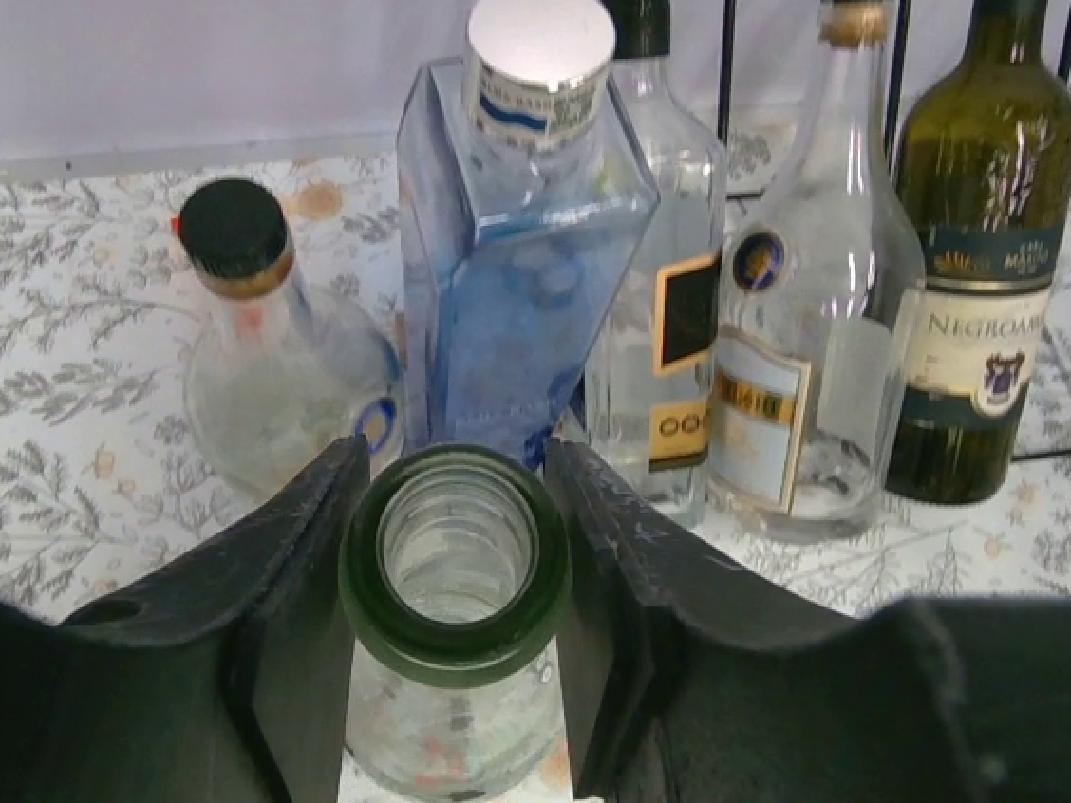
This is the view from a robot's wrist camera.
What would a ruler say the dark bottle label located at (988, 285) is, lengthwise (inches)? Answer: 3.8 inches
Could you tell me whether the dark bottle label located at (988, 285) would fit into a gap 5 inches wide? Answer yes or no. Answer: Yes
